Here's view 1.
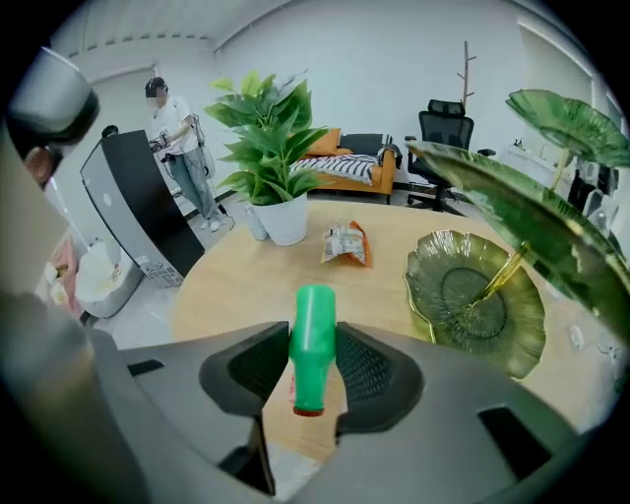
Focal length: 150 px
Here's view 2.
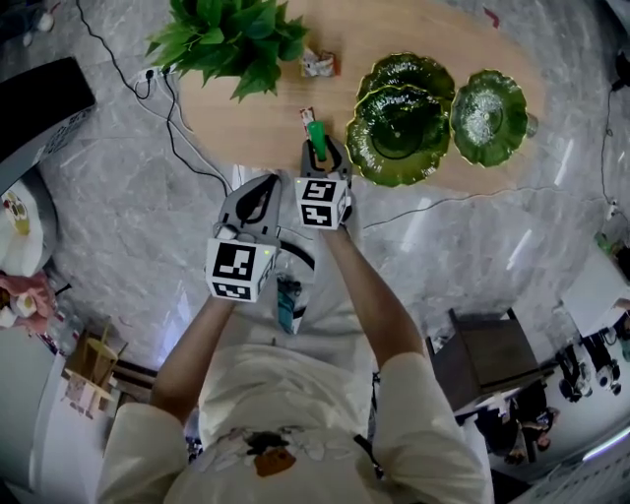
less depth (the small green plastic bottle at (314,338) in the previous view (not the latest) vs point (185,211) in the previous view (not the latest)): small green plastic bottle at (314,338) in the previous view (not the latest)
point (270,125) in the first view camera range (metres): 0.194
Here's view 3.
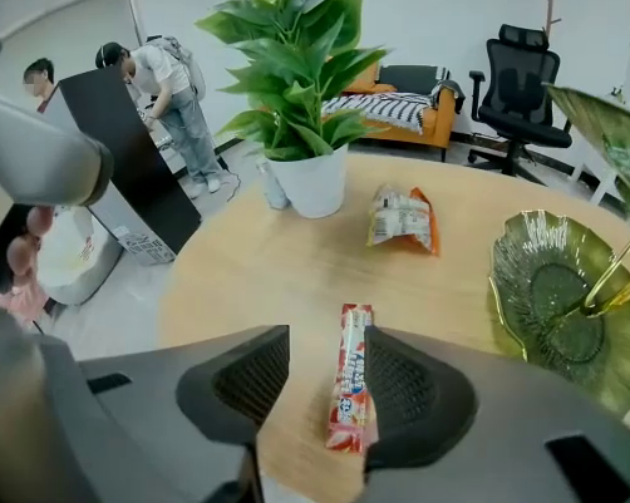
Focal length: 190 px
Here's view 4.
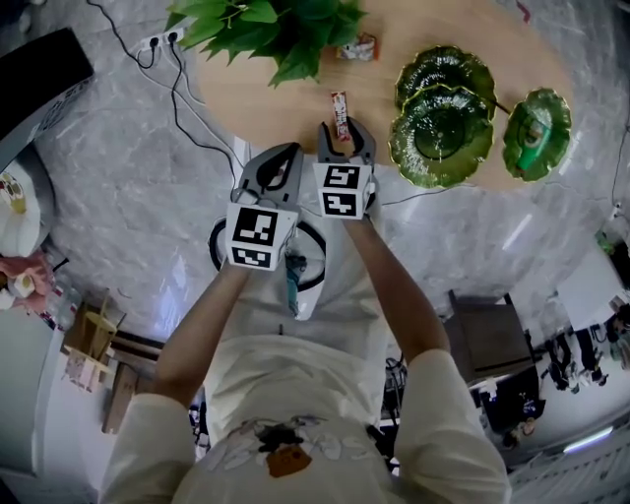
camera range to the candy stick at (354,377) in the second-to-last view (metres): 0.133
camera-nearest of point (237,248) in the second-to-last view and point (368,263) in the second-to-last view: point (368,263) in the second-to-last view
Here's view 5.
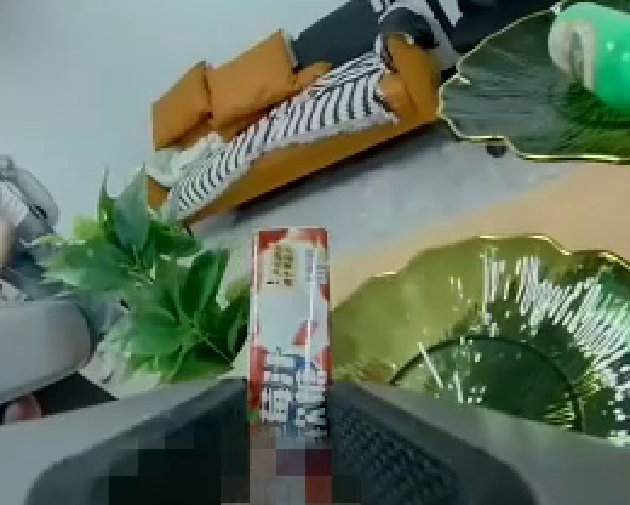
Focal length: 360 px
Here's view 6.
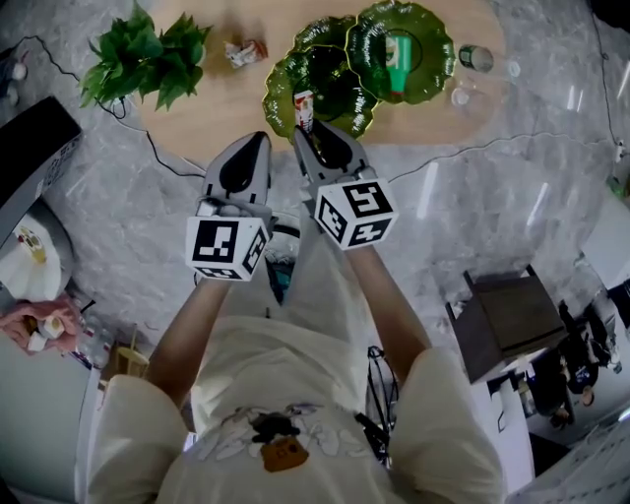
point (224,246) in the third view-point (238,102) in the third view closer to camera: point (224,246) in the third view
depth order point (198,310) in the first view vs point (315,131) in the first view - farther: point (198,310) in the first view
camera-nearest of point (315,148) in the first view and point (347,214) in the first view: point (347,214) in the first view
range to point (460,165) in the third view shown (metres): 1.066
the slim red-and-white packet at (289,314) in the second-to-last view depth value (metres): 0.120
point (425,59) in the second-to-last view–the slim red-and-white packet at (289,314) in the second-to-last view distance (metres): 1.369
